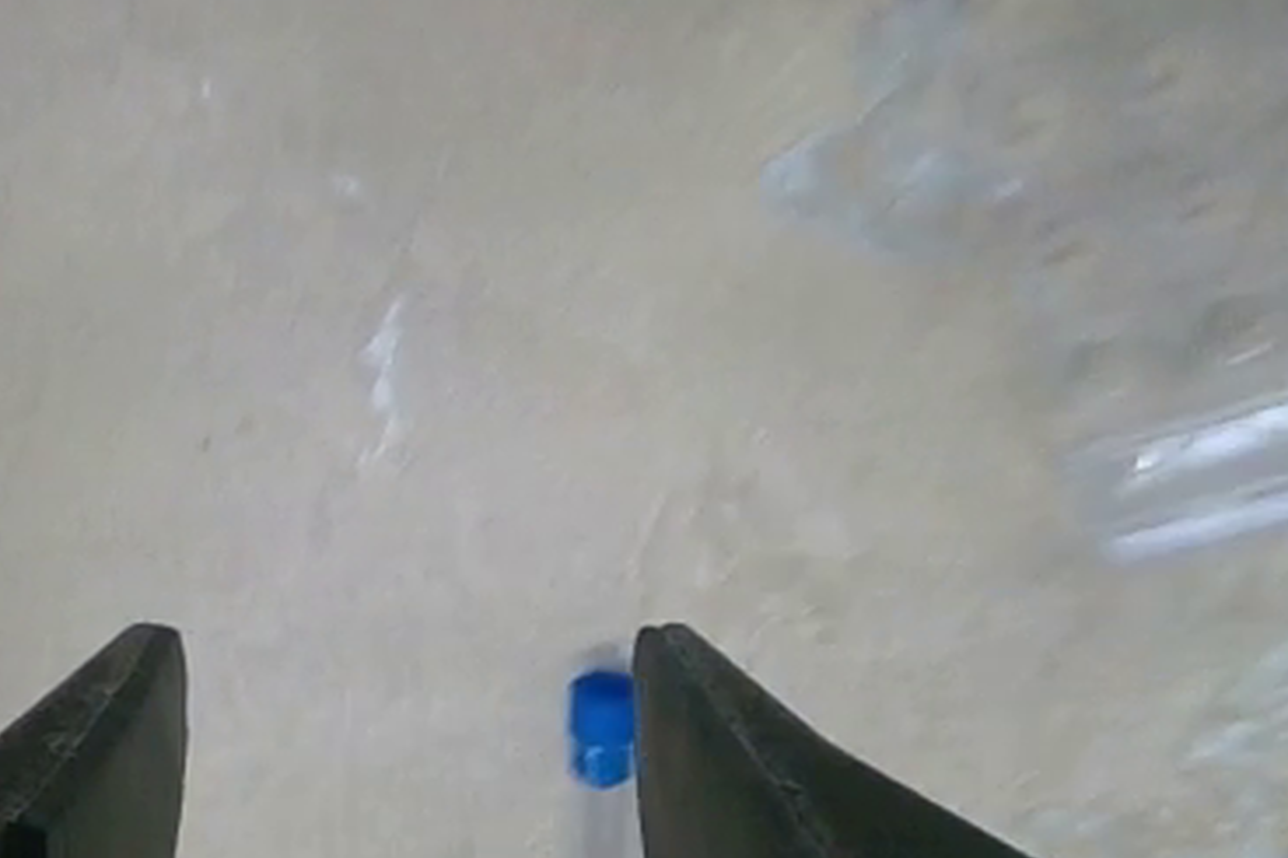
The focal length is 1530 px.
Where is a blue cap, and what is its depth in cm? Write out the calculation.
Position in the image: (596, 688)
Opposite edges: (602, 670), (602, 786)
Size in pixels = 786 - 670 = 116 px
Physical size: about 2.0 cm
Distance = focal length * physical size / size in pixels = 1530 * 2.0 / 116 = 26.4 cm
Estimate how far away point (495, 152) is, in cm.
23.8
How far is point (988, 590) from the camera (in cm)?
24.1
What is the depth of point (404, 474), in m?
0.260
